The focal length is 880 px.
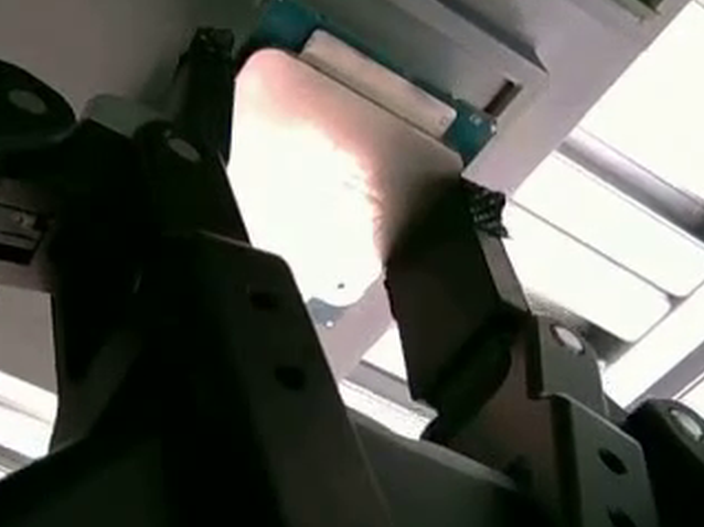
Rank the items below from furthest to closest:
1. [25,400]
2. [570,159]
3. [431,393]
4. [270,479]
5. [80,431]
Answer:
1. [25,400]
2. [570,159]
3. [431,393]
4. [80,431]
5. [270,479]

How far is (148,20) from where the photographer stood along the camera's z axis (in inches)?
6.33

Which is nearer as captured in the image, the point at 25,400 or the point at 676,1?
the point at 676,1

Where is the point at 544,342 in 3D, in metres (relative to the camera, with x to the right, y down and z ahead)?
(0.025, 0.010, 0.118)

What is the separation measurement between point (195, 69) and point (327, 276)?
0.05m

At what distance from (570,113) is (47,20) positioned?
10.4 cm

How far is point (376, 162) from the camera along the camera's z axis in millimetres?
147

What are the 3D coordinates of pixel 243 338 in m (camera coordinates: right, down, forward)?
(-0.010, 0.007, 0.080)

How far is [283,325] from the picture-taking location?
8.5cm

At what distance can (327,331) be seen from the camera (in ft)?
0.69

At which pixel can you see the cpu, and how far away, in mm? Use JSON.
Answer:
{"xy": [323, 166], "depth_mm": 147}

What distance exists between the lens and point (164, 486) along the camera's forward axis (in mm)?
73

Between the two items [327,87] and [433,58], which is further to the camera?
[433,58]

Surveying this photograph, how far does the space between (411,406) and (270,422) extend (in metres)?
0.17

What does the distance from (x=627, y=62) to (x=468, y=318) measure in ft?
0.23

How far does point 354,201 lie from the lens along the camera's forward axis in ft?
0.50

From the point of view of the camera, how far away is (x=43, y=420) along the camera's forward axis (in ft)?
0.77

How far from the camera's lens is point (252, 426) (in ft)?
0.23
